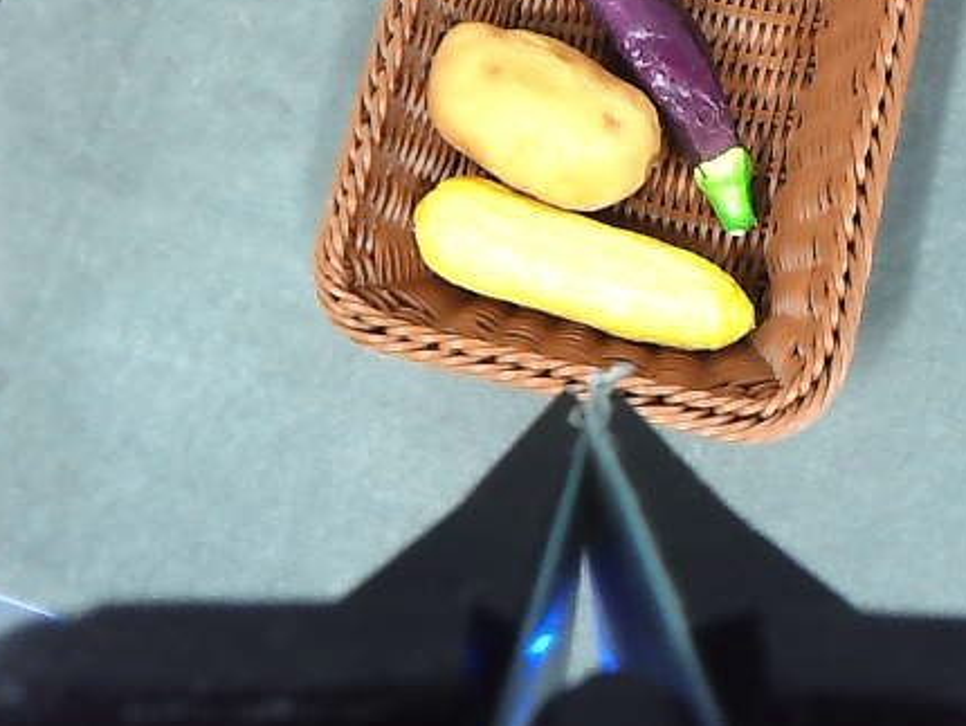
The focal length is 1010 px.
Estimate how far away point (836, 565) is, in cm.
38.4
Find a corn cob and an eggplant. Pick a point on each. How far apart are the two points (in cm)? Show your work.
Corn cob: at (585, 264), depth ≈ 36.5 cm
Eggplant: at (630, 14), depth ≈ 38.0 cm
Offset across the image ≈ 9.5 cm
Depth offset = 38.0 - 36.5 = 1.5 cm
Total distance = √(offset across the image² + depth offset²) = √(9.5² + 1.5²) = 9.6 cm
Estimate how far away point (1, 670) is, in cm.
5.3
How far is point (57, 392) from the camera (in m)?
0.438
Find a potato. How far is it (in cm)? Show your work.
Position in the image: (542, 113)
Edge pixels: (432, 62), (651, 171)
Size in pixels = √((651 - 432)² + (171 - 62)²) = 245 px
Real size ≈ 9.0 cm
Depth = focal length × real size / size in pixels = 1010 × 9.0 / 245 = 37.1 cm
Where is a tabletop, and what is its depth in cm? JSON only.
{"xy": [88, 129], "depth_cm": 45.9}
